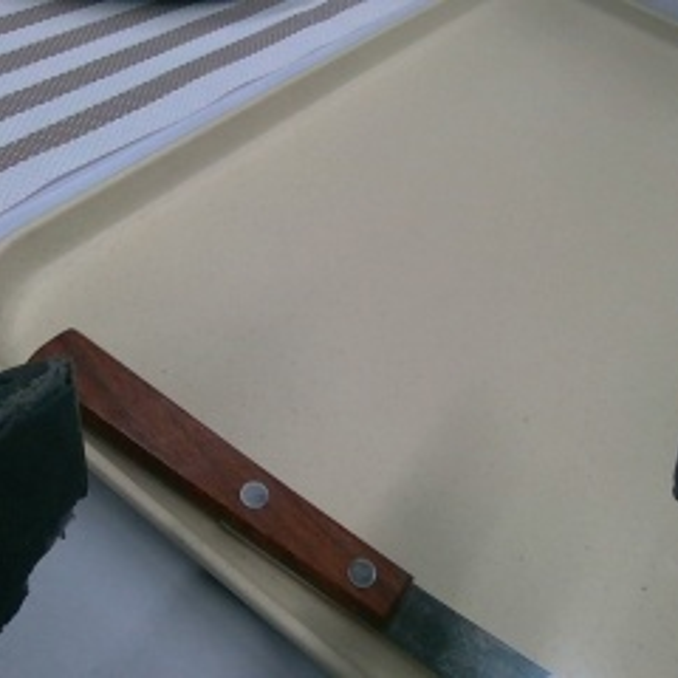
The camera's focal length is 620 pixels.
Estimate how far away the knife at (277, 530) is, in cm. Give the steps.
Real size: about 1.3 cm
Edge pixels: (264, 550), (302, 497)
Size in the image = sqrt((302 - 264)^2 + (550 - 497)^2) = 65 px
Depth = focal length * real size / size in the image = 620 * 1.3 / 65 = 12.4 cm
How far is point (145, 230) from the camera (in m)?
0.18
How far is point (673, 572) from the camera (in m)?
0.15
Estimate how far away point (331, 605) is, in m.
0.13
